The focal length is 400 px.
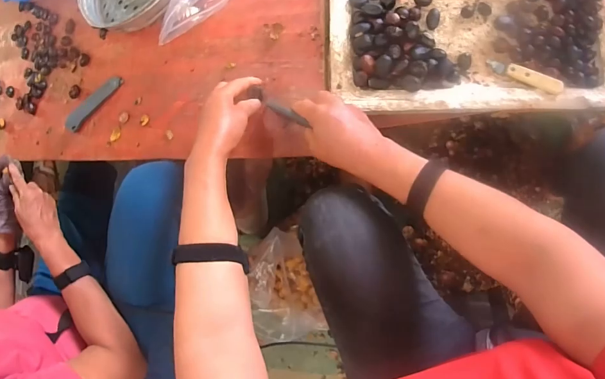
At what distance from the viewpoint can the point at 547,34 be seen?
452mm

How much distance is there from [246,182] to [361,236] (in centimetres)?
53.8

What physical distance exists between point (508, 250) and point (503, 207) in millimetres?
40

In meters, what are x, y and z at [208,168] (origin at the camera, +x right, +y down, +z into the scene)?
(-0.111, -0.023, 0.458)

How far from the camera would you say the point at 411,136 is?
35.87 inches

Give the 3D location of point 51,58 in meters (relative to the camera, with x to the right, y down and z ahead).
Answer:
(-0.529, -0.247, 0.664)

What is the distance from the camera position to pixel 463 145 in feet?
2.819

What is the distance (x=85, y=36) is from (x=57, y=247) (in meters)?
0.402

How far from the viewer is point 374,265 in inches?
16.27

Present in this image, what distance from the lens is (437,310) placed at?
0.476m

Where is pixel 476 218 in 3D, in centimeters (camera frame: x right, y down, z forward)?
(16.0, 3.1, 34.0)

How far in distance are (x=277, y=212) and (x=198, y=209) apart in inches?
21.10

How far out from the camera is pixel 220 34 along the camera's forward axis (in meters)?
0.581

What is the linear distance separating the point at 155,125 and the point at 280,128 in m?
0.210

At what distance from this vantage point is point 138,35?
612 millimetres

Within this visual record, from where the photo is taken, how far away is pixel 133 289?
0.541 meters

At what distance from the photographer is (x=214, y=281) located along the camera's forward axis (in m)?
0.396

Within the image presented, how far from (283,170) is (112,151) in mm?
429
